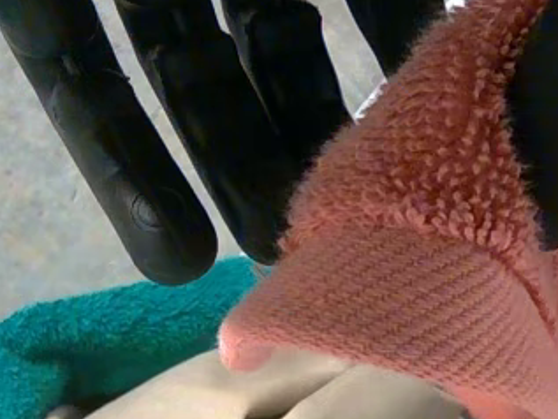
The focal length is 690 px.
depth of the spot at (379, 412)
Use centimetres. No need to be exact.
I'd estimate 22 cm.
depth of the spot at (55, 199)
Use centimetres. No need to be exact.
I'd estimate 62 cm.
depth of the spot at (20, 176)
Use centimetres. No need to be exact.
I'd estimate 61 cm.
